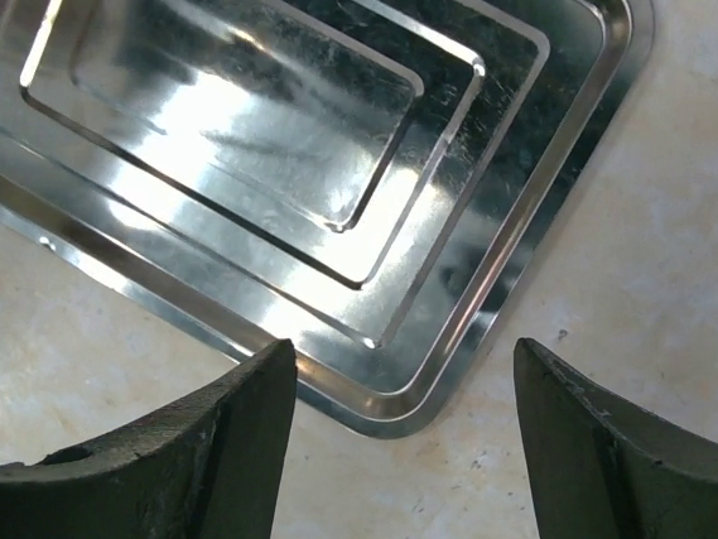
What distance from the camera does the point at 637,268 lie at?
255mm

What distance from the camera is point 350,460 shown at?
301 millimetres

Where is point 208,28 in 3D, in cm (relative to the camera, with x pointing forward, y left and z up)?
(29.1, 7.6, 12.4)

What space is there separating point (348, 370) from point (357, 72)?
15.4 centimetres

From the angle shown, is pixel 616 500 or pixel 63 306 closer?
pixel 616 500

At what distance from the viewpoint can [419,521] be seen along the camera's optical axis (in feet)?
0.971

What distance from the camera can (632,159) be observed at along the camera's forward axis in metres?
0.250

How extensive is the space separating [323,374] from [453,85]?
0.539 feet

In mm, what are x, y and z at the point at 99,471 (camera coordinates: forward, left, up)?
(66, 30, -23)

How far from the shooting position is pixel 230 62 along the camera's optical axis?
11.44 inches

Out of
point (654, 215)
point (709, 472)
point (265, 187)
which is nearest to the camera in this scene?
point (709, 472)

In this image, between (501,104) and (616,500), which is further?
(501,104)

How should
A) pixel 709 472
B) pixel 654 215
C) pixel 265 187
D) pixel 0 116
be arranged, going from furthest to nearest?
pixel 0 116 → pixel 265 187 → pixel 654 215 → pixel 709 472

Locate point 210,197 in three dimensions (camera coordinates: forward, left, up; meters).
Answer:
(0.302, 0.078, 0.038)

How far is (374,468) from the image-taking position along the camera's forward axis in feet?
0.980

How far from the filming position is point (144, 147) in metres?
0.308

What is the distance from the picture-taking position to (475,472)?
0.937 feet

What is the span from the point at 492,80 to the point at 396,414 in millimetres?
178

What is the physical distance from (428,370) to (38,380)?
0.232m

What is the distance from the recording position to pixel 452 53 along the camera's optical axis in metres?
0.264

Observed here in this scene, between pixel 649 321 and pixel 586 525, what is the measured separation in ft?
0.663

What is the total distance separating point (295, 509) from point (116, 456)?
26.2cm

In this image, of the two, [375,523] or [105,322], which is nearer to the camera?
[375,523]
